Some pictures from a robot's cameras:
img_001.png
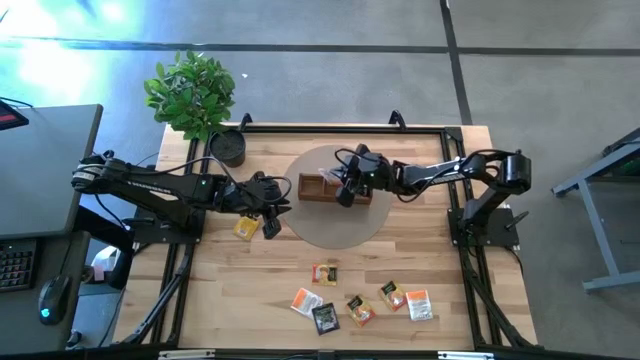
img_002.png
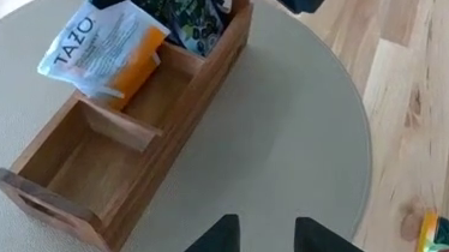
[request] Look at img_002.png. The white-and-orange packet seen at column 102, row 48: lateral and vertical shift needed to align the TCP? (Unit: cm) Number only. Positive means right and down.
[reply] [-10.3, -4.3]
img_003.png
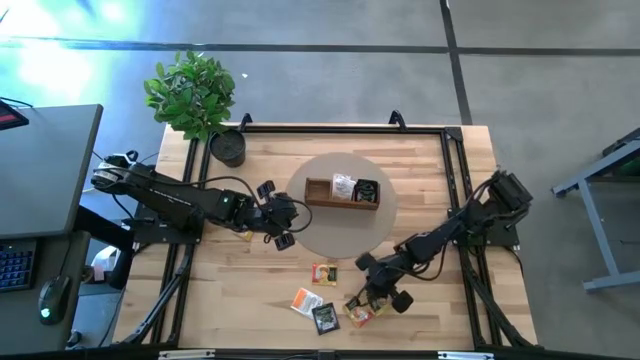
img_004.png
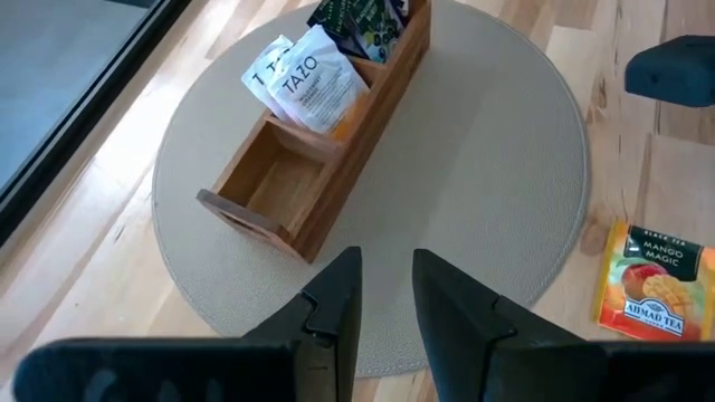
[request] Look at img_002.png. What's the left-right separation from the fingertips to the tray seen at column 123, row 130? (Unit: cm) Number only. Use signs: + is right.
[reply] -9.8
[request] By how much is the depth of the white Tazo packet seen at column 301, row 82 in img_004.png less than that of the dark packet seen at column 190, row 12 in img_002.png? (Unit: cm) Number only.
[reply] 5.5
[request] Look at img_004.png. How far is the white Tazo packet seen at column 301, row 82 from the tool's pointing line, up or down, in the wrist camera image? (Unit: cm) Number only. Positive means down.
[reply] -4.9
